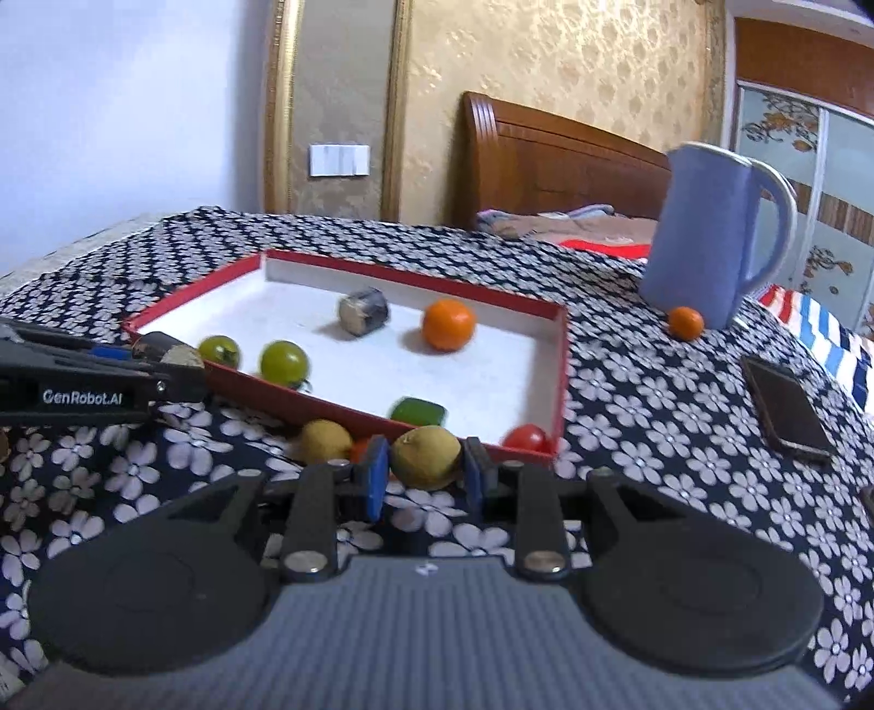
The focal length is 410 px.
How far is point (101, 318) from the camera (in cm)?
33.7
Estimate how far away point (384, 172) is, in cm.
115.1
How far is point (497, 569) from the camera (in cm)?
5.6
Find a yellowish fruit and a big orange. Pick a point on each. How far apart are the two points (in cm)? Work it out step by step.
Yellowish fruit: at (426, 454), depth ≈ 13.6 cm
Big orange: at (447, 321), depth ≈ 31.2 cm
Difference across the image ≈ 5.8 cm
Depth difference = 31.2 − 13.6 = 17.6 cm
Distance = √(difference across the image² + depth difference²) = √(5.8² + 17.6²) = 18.5 cm
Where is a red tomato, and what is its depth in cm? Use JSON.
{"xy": [526, 437], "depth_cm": 21.3}
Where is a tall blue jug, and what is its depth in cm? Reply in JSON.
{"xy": [705, 232], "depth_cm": 40.9}
